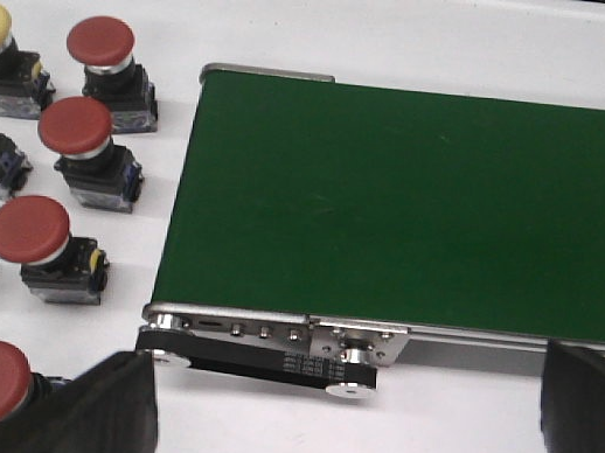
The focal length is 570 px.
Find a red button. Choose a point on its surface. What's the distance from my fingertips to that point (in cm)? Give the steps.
Where the fingertips would meet: pixel (347, 419), depth ≈ 11.6 cm
Red button: pixel (29, 227), depth ≈ 28.5 cm
Forward = object depth - fingertip depth = 28.5 - 11.6 = 16.9 cm
Right of the fingertips ≈ -15.6 cm
Down from the fingertips ≈ -4.7 cm
Distance = √(forward² + right² + down²) = √(16.9² + (-15.6)² + (-4.7)²) = 23.5 cm
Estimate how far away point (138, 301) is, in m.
0.352
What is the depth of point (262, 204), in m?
0.309
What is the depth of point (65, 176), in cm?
34.3
